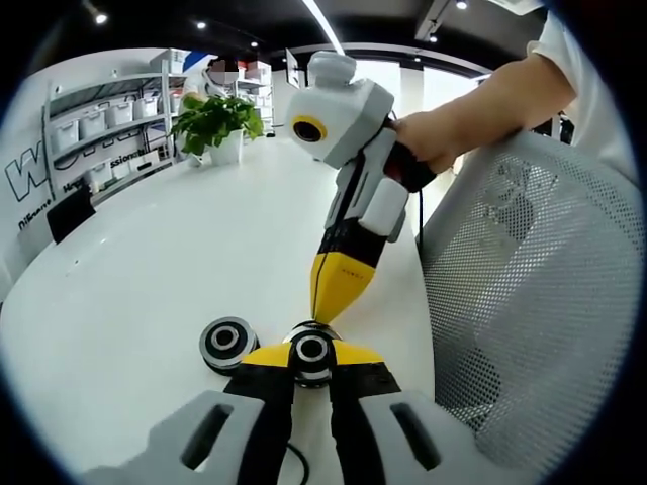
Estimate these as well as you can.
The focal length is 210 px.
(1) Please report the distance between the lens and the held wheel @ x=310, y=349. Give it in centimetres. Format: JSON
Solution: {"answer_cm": 12.3}
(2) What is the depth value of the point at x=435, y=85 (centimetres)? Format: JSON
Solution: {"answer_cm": 380.6}
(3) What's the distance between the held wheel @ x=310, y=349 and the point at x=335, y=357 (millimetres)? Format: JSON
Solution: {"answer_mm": 32}
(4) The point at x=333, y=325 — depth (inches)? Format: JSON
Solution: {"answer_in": 6.2}
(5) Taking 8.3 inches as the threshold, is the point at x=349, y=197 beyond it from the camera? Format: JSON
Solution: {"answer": false}
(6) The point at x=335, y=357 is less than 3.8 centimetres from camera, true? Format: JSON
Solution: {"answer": false}
